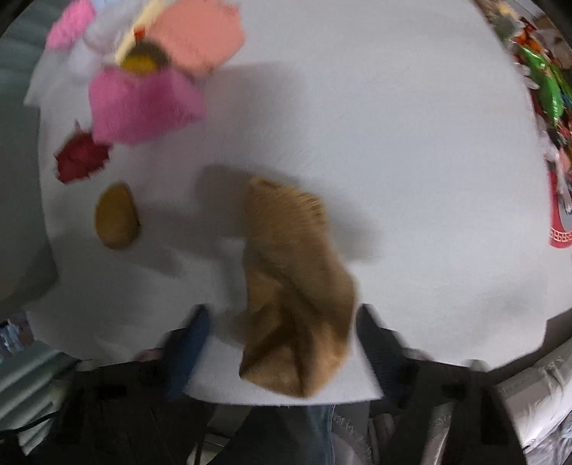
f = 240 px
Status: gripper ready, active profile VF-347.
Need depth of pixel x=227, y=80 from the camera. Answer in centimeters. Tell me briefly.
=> Somewhere near 14.7 centimetres.
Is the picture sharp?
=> No, it's blurry.
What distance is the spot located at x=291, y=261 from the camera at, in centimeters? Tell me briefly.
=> Roughly 11.9 centimetres from the viewpoint.
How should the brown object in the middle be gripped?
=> Close the gripper gently around its middle, since it looks soft.
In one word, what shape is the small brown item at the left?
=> Oval
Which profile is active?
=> VF-347
